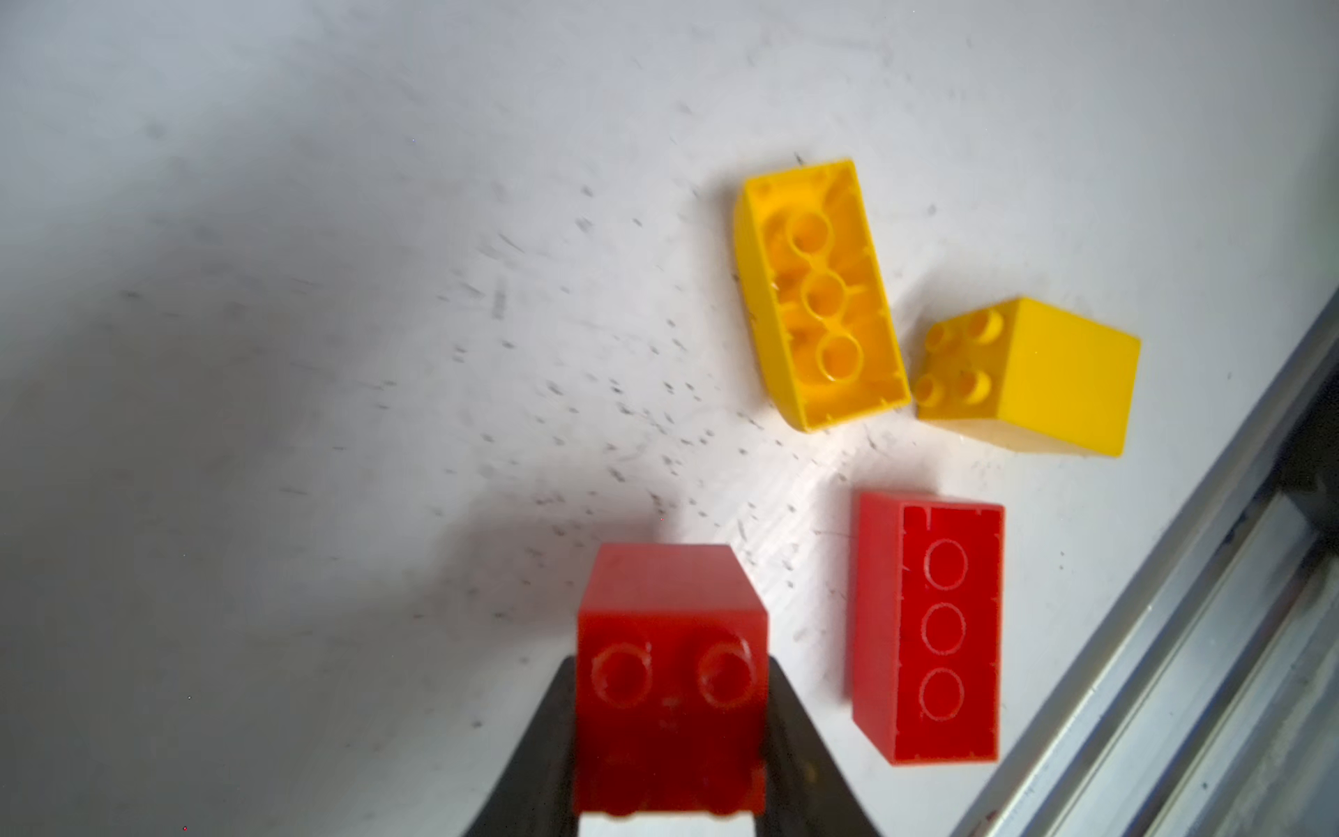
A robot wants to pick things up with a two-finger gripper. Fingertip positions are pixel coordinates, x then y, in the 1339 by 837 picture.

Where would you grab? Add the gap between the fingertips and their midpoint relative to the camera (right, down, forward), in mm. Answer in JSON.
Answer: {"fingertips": [[789, 636], [1011, 595]], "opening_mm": 73, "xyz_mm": [71, 58, 141]}

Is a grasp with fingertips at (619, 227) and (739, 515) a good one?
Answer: No

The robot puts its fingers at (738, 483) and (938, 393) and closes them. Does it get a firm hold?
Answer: No

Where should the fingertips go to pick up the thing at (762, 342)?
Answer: [[693, 352], [902, 280]]

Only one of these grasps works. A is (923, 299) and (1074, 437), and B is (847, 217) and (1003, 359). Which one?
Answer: A

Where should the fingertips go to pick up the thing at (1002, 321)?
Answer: [[972, 476], [1008, 296]]

